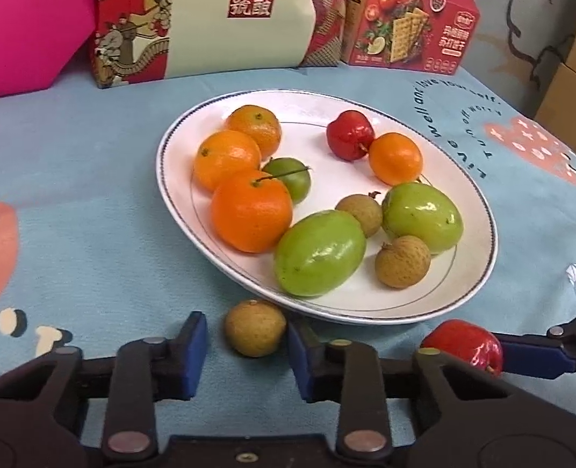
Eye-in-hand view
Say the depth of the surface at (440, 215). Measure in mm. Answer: ~204 mm
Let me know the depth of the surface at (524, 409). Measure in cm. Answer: ~6 cm
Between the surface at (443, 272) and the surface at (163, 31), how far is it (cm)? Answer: ~27 cm
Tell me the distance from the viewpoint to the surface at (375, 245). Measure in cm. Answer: ~22 cm
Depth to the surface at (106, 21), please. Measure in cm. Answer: ~26 cm
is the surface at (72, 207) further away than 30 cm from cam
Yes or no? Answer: no
